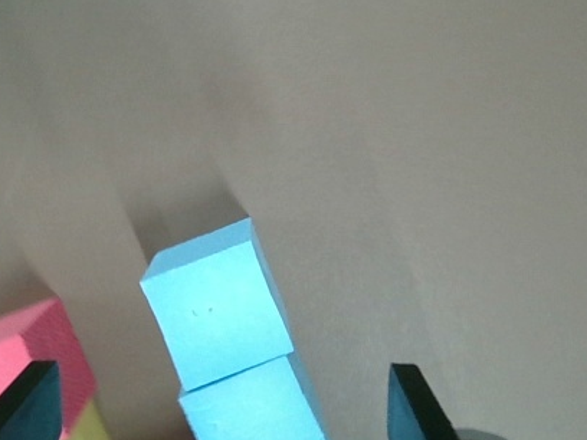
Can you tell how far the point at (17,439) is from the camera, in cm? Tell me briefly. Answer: The camera sees the point at (17,439) at a depth of 12 centimeters.
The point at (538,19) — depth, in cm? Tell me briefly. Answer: The point at (538,19) lies at roughly 32 centimeters from the camera.
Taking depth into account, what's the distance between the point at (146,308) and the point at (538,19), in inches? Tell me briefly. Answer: From the point at (146,308) to the point at (538,19) it is 11 inches.
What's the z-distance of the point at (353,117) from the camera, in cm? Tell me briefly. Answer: The range from the camera to the point at (353,117) is 32 centimeters.
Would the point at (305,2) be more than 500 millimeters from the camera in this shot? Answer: no
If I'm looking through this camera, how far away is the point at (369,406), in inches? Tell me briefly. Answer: The estimated depth of the point at (369,406) from the camera is 14 inches.
